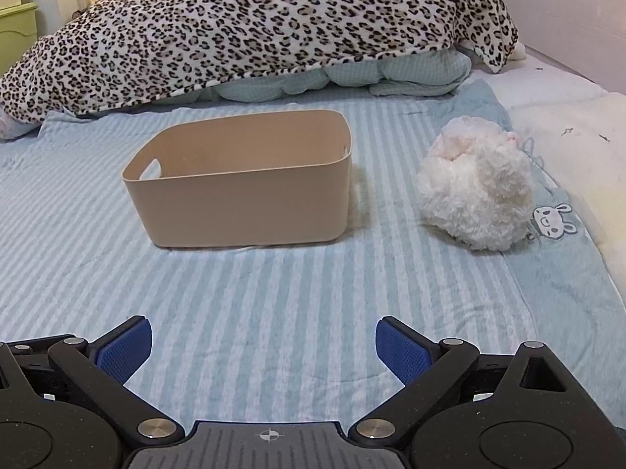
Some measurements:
Question: To centre the white plush toy in a zoomed-in view, which direction should the image itself be dragged, right or left? Answer in JSON.
Answer: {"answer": "left"}

Question: For someone looking through this camera's viewfinder, is the white plush toy on their right or left? Answer in JSON.
Answer: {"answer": "right"}

Question: To hold on to the white pillow seen at (x=578, y=145) for as long as possible while panning, which way should the camera go, left or right? Answer in JSON.
Answer: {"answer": "right"}

